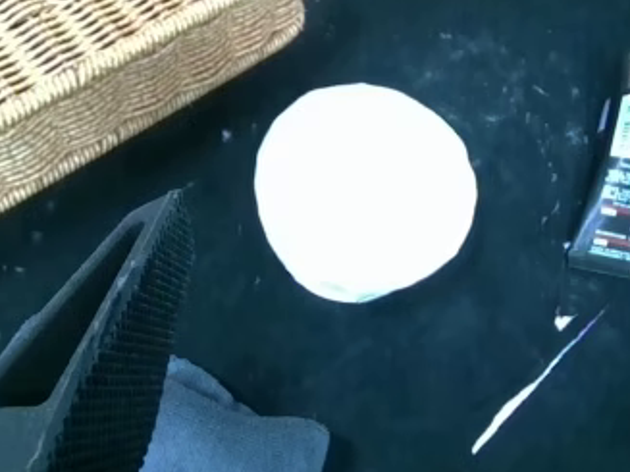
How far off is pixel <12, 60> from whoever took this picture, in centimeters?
32 centimeters.
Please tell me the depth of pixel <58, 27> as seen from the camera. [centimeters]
33 centimeters.
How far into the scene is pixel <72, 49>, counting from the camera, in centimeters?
33 centimeters.
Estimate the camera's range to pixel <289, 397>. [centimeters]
29 centimeters.
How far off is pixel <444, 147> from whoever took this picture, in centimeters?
30 centimeters.
